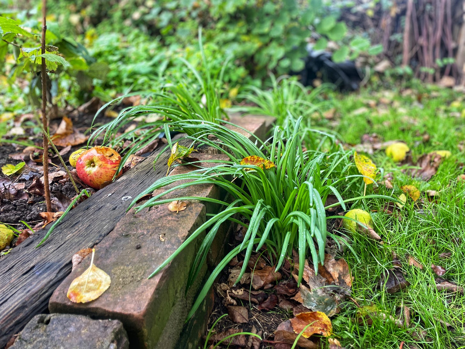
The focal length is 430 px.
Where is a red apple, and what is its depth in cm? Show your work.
Position in the image: (97, 166)
Edge pixels: (79, 178), (117, 152)
Size in pixels = sqrt((117 - 79)^2 + (178 - 152)^2) = 46 px
True size: about 6.9 cm
Depth = focal length * true size / size in pixels = 430 * 6.9 / 46 = 64.5 cm
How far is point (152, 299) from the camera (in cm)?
44.4
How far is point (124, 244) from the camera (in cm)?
50.8
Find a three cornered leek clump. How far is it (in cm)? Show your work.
Position in the image: (259, 196)
Edge pixels: (130, 205), (337, 192)
Size in pixels = sqrt((337 - 130)^2 + (205 - 192)^2) = 207 px
True size: about 28.5 cm
Depth = focal length * true size / size in pixels = 430 * 28.5 / 207 = 59.2 cm
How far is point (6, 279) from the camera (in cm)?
49.4
